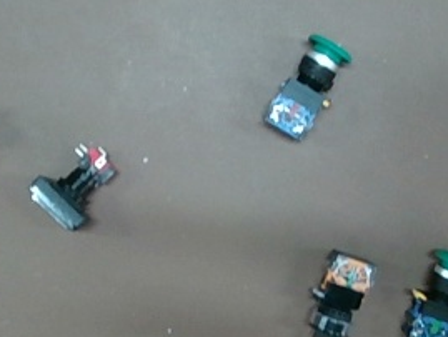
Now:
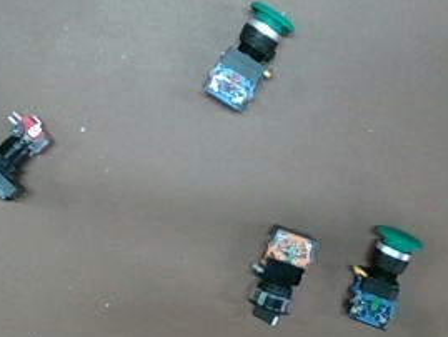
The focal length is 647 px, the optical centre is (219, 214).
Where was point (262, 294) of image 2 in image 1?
[323, 318]
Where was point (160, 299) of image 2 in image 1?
[222, 324]
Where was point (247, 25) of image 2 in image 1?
[305, 57]
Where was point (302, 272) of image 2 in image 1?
[362, 297]
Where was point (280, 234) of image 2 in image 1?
[340, 259]
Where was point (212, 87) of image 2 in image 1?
[272, 118]
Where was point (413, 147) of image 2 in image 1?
out of view
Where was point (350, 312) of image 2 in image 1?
[410, 336]
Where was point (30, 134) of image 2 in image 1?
[96, 165]
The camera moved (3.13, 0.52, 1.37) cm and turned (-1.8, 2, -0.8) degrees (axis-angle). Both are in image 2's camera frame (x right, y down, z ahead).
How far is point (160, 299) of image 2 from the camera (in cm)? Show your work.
In image 1: (222, 324)
Lens distortion: small
With the camera's turn undone = (222, 324) rotated by (1.8, -2, 0.8) degrees = (198, 303)
Disparity in x = 198 - 160 = 38 px
Pixels from centre = 198 - 219 = -21 px
Depth = (focal length * move right - pixels from centre * move ahead) / disparity = (647 * 3.13 - (-21) * 1.37) / 38 = (2025.11 - (-28.77)) / 38 = 2053.88 / 38 = 54.0 cm
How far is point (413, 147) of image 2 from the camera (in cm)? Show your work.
In image 1: out of view, so can't triangulate
Depth ≈ 52.7 cm
